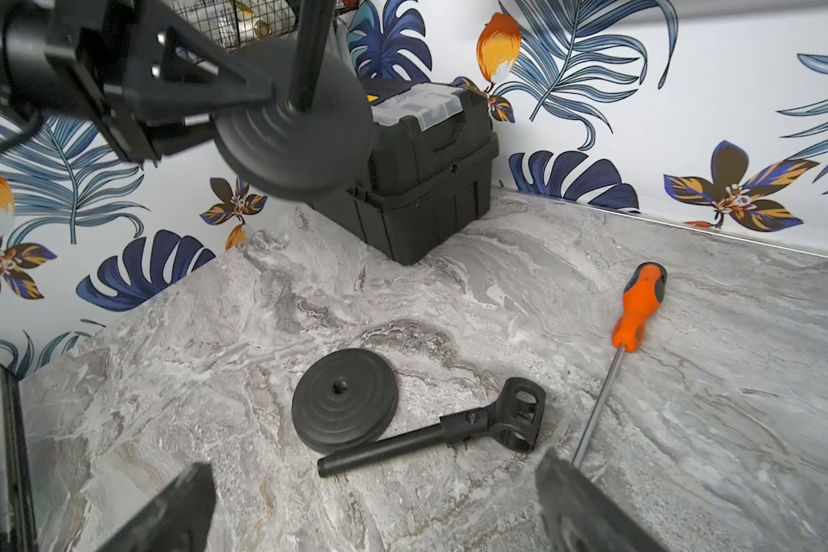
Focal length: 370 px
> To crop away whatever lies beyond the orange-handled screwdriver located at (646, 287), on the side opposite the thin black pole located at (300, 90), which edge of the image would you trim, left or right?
right
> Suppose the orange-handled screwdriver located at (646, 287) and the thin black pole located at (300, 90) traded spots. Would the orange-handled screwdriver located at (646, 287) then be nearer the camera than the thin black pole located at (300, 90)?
yes
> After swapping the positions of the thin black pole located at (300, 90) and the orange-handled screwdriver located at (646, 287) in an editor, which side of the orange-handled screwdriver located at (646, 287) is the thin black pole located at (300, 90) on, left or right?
right
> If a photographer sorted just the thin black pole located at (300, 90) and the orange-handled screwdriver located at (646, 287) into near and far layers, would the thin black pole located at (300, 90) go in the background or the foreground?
the foreground
